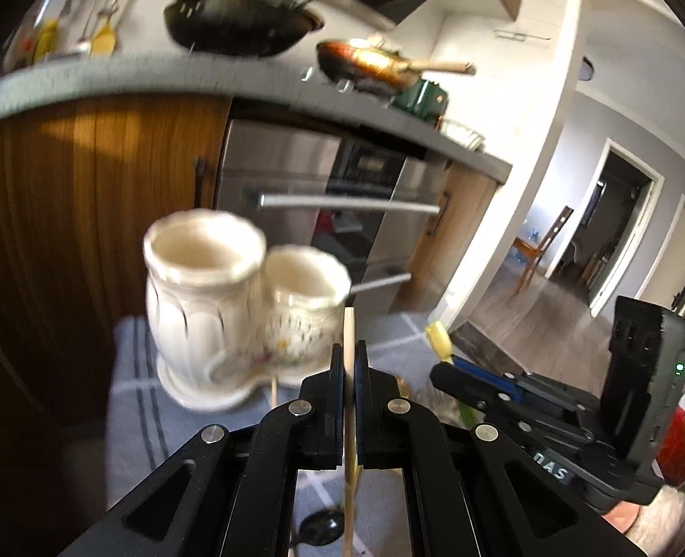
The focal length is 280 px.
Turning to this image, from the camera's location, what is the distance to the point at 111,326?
34.8 centimetres

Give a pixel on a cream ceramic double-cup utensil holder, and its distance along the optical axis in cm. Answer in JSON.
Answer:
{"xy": [240, 310], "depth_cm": 17.1}

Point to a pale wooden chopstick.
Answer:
(349, 333)

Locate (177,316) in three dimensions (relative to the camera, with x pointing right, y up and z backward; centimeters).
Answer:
(-10.1, -2.3, -15.0)

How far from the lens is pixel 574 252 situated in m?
3.588

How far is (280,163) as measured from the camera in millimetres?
406

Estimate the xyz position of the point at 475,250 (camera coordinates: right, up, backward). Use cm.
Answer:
(55.7, 11.8, -108.9)

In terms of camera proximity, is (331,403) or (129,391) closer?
(331,403)

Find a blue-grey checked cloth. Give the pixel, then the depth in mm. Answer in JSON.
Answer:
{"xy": [135, 383], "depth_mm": 204}

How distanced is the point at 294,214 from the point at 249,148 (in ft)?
0.502

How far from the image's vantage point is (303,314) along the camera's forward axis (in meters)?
0.214

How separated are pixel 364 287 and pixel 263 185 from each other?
360mm

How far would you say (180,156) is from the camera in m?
0.300

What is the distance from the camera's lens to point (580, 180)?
2.275 m

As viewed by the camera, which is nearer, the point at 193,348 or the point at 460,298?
the point at 193,348

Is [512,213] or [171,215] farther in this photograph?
[512,213]

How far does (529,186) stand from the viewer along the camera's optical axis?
893 millimetres

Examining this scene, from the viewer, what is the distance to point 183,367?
17.3cm

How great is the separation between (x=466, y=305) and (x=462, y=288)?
11.3 cm

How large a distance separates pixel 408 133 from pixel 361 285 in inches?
14.33

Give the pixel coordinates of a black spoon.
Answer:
(323, 526)
